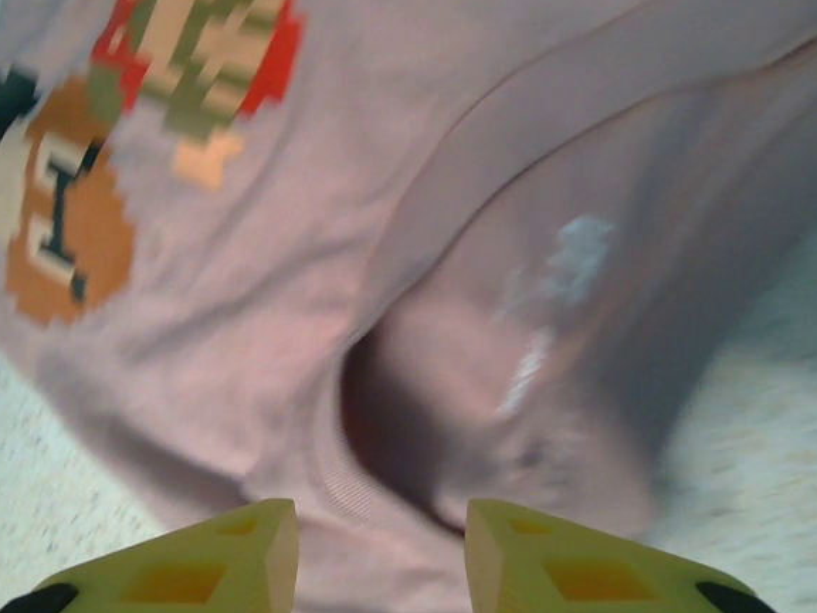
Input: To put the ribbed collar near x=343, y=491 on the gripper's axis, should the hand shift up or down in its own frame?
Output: The gripper should go down.
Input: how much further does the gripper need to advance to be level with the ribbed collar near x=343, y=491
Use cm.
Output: About 5.8 centimeters along the axis.
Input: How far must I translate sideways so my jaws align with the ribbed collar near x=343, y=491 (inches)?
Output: I'd say 0.4 inches left.
